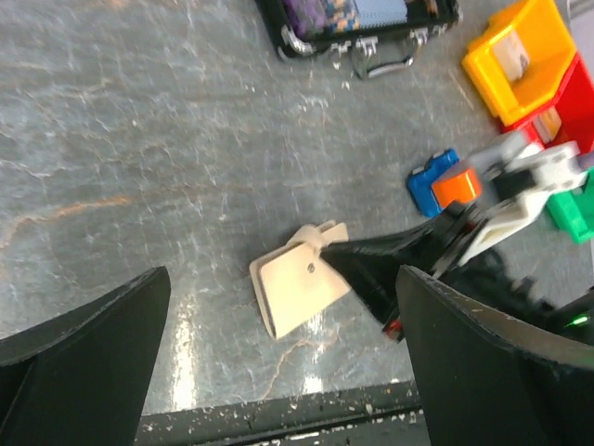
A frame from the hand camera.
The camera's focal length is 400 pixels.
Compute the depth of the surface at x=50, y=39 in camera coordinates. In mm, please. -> 298
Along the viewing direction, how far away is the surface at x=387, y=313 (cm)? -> 31.1
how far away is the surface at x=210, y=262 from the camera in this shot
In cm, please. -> 34.6
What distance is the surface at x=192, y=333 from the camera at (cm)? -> 33.0
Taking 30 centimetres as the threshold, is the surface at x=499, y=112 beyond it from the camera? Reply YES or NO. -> YES
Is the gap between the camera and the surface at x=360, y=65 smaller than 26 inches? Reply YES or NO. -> YES
